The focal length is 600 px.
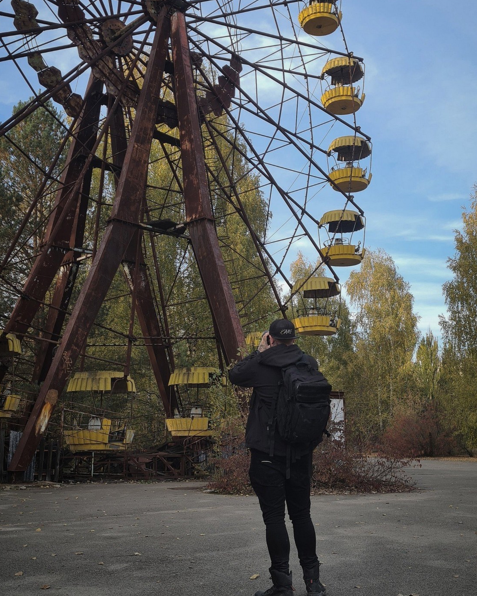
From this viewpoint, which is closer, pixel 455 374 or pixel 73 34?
pixel 73 34

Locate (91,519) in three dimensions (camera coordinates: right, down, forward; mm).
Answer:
(-1851, 2791, 7657)

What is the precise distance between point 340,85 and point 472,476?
42.5ft

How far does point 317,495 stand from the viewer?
34.1 ft

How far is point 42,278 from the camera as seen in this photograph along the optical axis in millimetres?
15662

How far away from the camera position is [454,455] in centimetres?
3159

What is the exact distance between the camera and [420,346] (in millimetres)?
40524

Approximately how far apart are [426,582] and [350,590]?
0.60 m

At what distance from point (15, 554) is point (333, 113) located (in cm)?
1785

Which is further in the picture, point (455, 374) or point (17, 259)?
point (455, 374)

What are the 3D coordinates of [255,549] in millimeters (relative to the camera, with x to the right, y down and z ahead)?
(161, 2318, 5590)

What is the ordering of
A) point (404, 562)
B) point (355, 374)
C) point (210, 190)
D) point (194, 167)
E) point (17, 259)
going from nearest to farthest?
point (404, 562) < point (194, 167) < point (210, 190) < point (17, 259) < point (355, 374)

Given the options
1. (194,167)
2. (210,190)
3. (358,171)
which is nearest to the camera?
(194,167)

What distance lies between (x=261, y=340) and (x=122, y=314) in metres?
23.8

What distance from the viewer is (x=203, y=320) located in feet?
92.0

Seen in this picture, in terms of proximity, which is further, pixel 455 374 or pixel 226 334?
pixel 455 374

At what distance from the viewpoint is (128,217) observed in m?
13.6

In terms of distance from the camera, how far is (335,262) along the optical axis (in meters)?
19.5

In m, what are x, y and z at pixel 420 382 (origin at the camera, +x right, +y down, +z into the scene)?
(11.55, 5.34, 38.33)

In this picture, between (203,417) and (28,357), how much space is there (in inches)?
409

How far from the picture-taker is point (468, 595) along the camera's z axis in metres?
4.03

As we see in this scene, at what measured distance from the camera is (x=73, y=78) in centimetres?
1472

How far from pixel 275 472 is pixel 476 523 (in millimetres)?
4326
